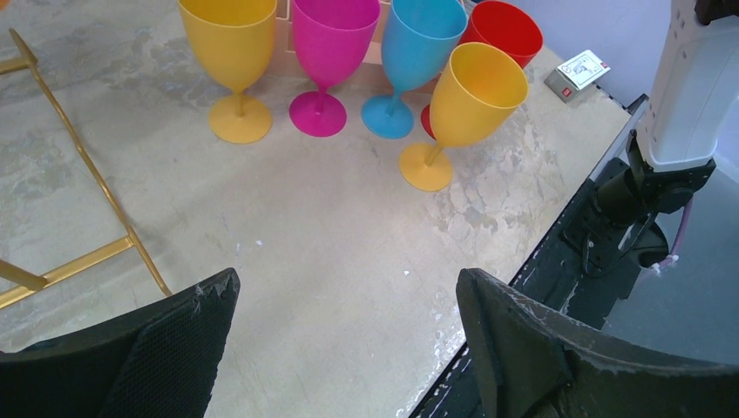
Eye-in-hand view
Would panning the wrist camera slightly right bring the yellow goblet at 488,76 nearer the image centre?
yes

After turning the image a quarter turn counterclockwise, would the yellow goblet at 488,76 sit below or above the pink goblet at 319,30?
above

